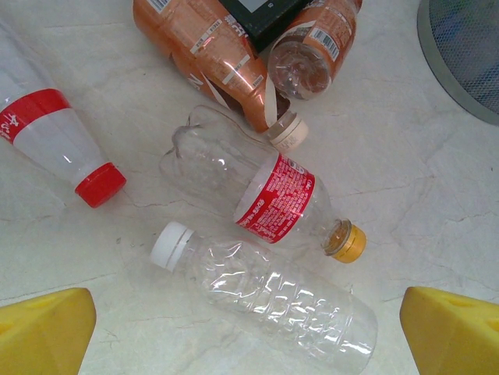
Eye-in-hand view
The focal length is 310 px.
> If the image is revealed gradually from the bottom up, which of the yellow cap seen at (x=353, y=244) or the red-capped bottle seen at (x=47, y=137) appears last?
the red-capped bottle
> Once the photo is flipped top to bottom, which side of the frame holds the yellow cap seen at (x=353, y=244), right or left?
right
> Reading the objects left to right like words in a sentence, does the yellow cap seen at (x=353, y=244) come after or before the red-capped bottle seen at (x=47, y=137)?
after
